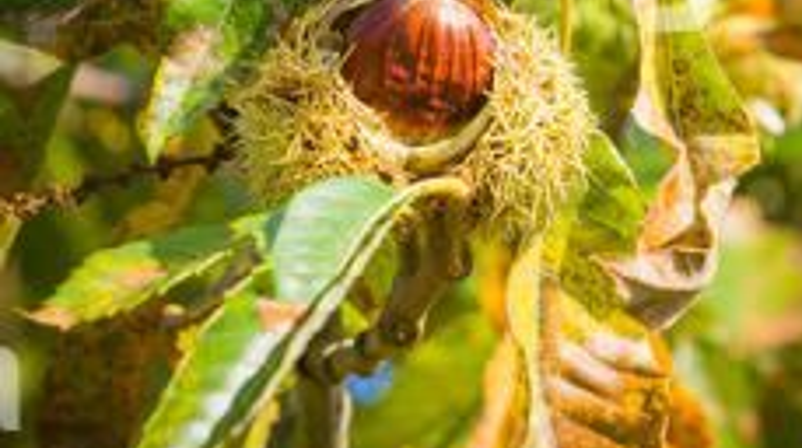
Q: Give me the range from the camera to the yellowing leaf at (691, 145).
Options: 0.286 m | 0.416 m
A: 0.416 m
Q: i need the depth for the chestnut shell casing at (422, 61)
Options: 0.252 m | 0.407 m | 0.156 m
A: 0.407 m
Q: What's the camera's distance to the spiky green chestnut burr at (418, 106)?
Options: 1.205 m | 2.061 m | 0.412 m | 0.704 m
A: 0.412 m
